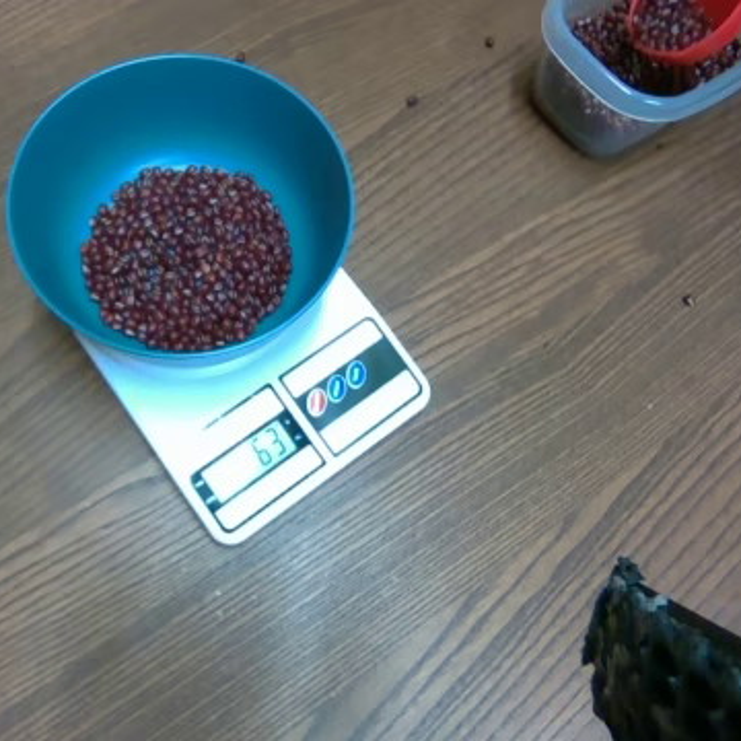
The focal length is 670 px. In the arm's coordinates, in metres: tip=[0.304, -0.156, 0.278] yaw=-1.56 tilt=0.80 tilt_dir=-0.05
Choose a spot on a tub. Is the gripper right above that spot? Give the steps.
Tub: pixel (587, 103)
Going straight down, the gripper lands at: (241, 609)
Error right in the image ≈ 0.211 m
Error up in the image ≈ 0.307 m
Image right, in the arm's axes = (cos(yaw), sin(yaw)) = (cos(-1.56), sin(-1.56)) = (0.011, -1.000)
Image up, in the arm's axes = (-sin(yaw), cos(yaw)) = (1.000, 0.011)
Move = error right × image right + error up × image up = 0.211 × (0.011, -1.000) + 0.307 × (1.000, 0.011) = (0.309, -0.208) m
Goal = tip + move = (0.304, -0.156) + (0.309, -0.208) = (0.613, -0.364) m
Distance to move = √(0.309² + (-0.208)²) = 0.372 m
Lined up (within 0.02 m)? 0.372 ≥ 0.02, so no
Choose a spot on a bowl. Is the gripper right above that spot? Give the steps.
Bowl: pixel (180, 145)
Going straight down, the gripper lands at: (241, 609)
Error right in the image ≈ -0.044 m
Error up in the image ≈ 0.254 m
Image right, in the arm's axes = (cos(yaw), sin(yaw)) = (cos(-1.56), sin(-1.56)) = (0.011, -1.000)
Image up, in the arm's axes = (-sin(yaw), cos(yaw)) = (1.000, 0.011)
Move = error right × image right + error up × image up = -0.044 × (0.011, -1.000) + 0.254 × (1.000, 0.011) = (0.254, 0.047) m
Goal = tip + move = (0.304, -0.156) + (0.254, 0.047) = (0.558, -0.109) m
Distance to move = √(0.254² + 0.047²) = 0.258 m
Lined up (within 0.02 m)? 0.258 ≥ 0.02, so no
